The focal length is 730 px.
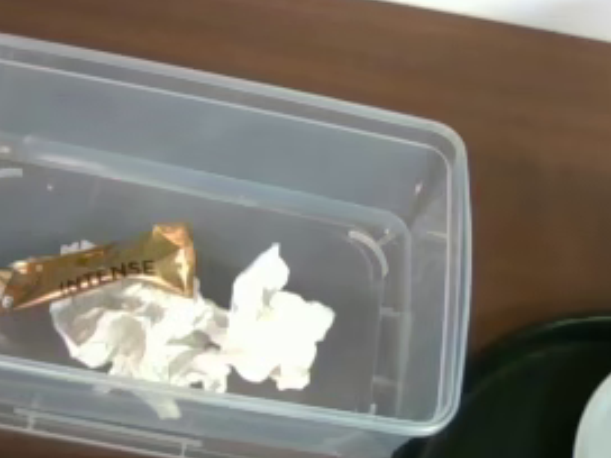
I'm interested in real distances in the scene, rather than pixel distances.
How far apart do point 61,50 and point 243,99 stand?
10.5 cm

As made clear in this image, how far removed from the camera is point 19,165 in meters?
0.490

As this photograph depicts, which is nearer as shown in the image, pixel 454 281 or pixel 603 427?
pixel 454 281

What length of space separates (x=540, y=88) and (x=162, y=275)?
1.191 feet

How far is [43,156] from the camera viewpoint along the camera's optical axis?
1.616 ft

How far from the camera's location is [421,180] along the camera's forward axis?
453mm

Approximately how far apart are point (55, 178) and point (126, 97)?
8.8 cm

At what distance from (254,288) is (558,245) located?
240 mm

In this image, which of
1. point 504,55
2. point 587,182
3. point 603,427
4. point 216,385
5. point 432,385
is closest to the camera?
point 432,385

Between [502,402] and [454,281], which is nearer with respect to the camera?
[454,281]

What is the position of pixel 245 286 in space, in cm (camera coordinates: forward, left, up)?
(40.7, 3.3, -3.2)

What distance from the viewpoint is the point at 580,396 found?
1.486ft

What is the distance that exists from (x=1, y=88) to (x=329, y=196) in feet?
0.688

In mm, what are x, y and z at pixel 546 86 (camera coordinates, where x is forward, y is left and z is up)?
(607, -200, 117)

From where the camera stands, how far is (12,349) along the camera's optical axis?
0.412 metres

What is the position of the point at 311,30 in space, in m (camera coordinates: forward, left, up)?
(0.604, -0.005, 0.159)

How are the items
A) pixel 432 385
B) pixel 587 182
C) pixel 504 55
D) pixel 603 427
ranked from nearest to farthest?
pixel 432 385 → pixel 603 427 → pixel 587 182 → pixel 504 55

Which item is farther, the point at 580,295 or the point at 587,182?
the point at 587,182

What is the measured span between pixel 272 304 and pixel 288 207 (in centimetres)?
10.5

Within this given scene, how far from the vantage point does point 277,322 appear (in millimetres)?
409

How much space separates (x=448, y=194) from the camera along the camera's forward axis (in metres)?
0.406

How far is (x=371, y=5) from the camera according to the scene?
629 millimetres

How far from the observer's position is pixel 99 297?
408mm
